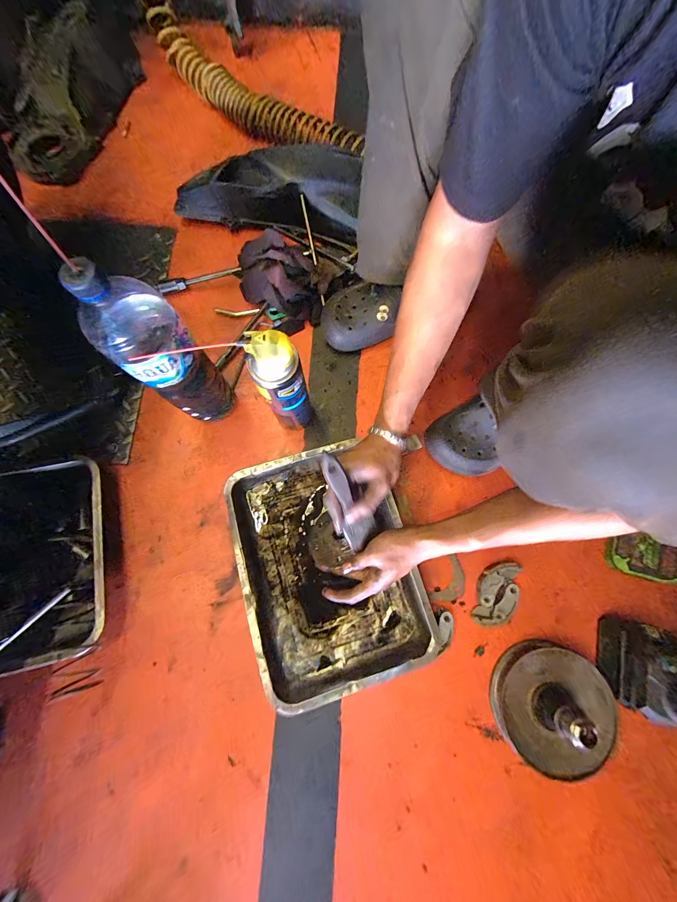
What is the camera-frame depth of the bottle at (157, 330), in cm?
41.6
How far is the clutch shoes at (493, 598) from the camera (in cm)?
50.0
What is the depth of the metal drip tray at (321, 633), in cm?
49.2
